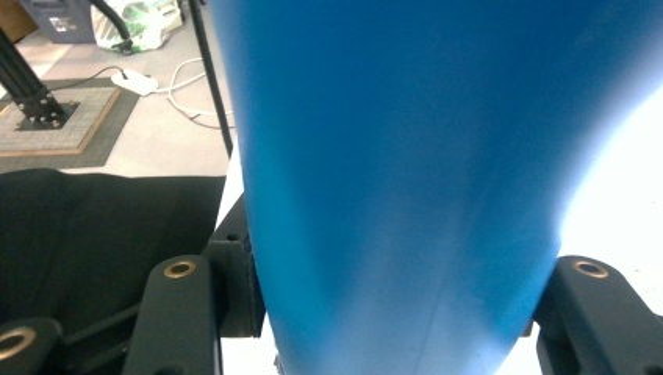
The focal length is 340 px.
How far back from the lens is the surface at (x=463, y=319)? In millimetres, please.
64 millimetres.
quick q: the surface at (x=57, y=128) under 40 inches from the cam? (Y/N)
N.
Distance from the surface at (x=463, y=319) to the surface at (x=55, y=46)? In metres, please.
3.550 metres.
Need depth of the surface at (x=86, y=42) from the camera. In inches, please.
103.4 inches.
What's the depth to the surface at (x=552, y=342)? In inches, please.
2.8 inches.
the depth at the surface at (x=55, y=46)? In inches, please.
103.7 inches.
